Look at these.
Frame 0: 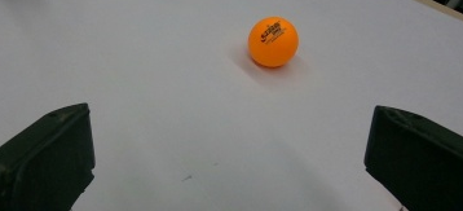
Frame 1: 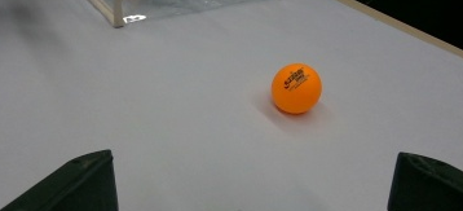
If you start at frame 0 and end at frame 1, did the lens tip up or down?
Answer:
up
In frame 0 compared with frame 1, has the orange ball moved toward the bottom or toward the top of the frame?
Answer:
toward the top
